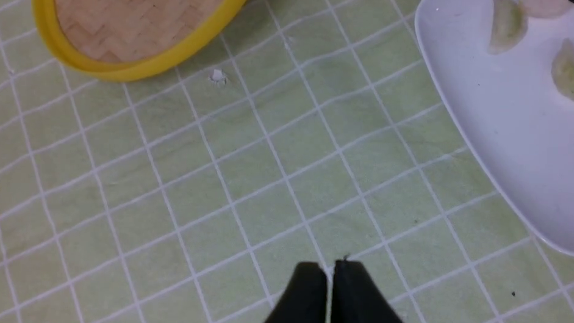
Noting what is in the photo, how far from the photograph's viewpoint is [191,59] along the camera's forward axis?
48.4 centimetres

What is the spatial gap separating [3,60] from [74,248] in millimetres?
201

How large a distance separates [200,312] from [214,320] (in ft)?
0.040

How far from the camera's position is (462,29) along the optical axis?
42.9 cm

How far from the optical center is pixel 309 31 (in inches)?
18.33

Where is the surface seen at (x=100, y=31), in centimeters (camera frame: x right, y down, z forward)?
(-16.3, -11.4, 49.5)

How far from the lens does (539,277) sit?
375 mm

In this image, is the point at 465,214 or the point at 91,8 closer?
the point at 465,214

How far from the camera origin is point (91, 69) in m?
0.464

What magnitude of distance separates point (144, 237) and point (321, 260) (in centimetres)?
14.4

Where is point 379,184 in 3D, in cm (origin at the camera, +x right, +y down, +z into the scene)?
(7.1, 1.8, 41.5)

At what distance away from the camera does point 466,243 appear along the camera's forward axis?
39.1 cm

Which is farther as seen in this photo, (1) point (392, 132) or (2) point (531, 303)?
(1) point (392, 132)

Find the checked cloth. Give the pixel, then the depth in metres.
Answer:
(168, 184), 0.457 metres

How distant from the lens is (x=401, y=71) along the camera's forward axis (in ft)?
1.443

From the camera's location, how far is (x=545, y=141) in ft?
1.293

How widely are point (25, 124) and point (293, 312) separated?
1.561 ft

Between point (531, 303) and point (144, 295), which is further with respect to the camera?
point (144, 295)
